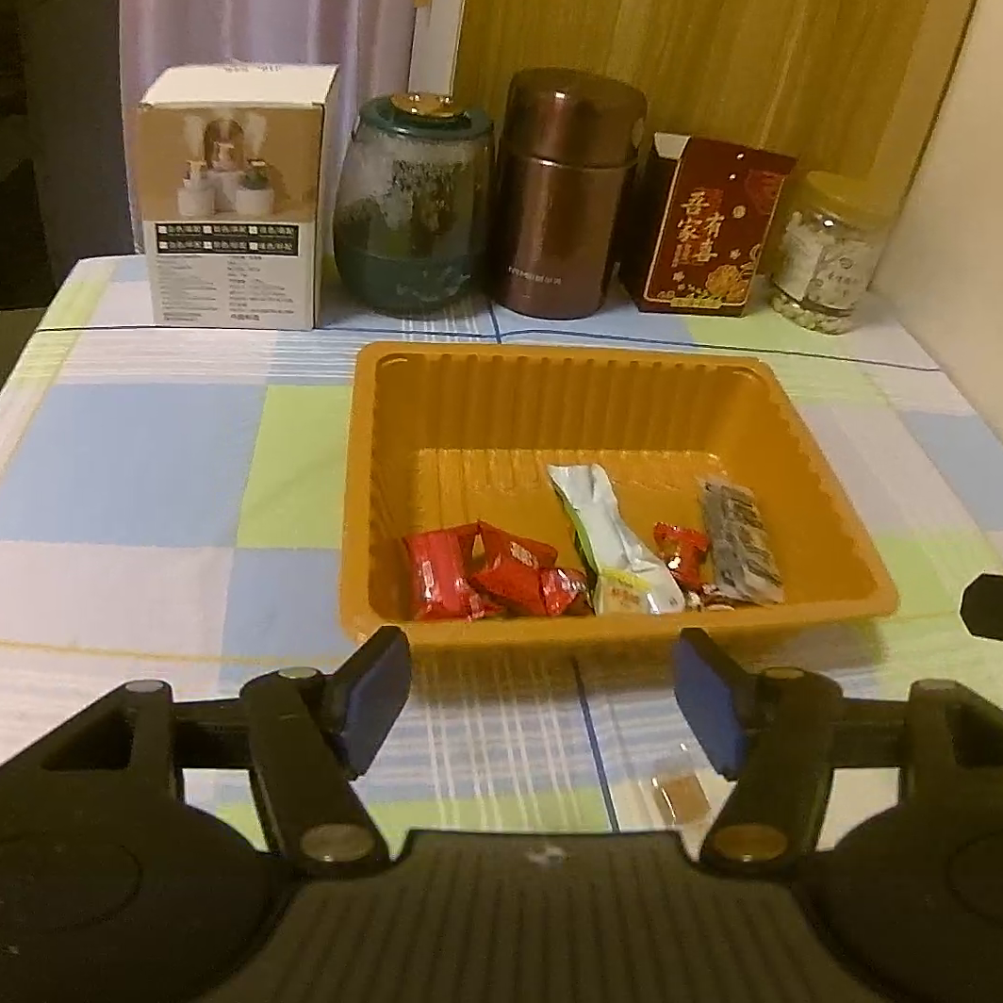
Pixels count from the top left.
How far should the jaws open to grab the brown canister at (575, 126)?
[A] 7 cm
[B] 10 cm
[B]

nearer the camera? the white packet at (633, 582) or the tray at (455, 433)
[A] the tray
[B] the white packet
[B]

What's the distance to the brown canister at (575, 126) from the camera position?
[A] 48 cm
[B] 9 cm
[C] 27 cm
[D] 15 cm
[A]

